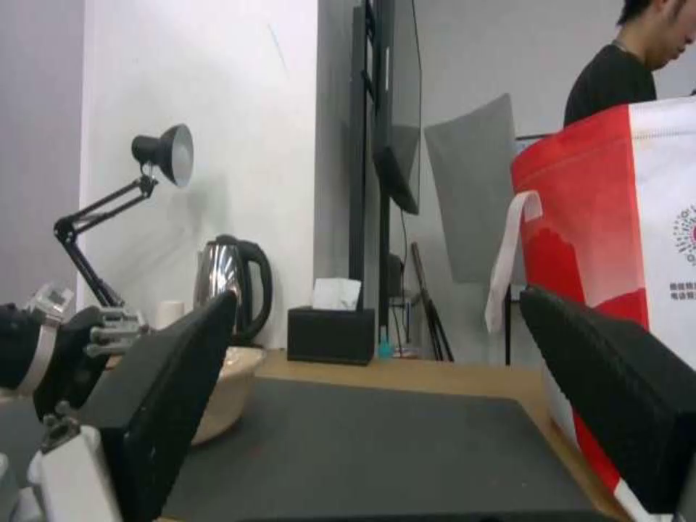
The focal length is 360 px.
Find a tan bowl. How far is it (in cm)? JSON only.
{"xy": [225, 403], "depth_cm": 41.7}
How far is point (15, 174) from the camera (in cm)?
99.3
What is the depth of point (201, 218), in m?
1.055
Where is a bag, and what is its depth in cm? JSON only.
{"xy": [602, 205], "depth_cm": 31.2}
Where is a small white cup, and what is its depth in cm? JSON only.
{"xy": [167, 310], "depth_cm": 86.6}
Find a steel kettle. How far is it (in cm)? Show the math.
Pixel: (225, 258)
Endpoints: (194, 286), (272, 295)
Size in the image = √((272 − 194)² + (295 − 286)²) = 79 px
Real size ≈ 19.6 cm
Depth = focal length × real size / size in the image = 360 × 19.6 / 79 = 89.3 cm
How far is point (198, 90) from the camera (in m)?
1.057
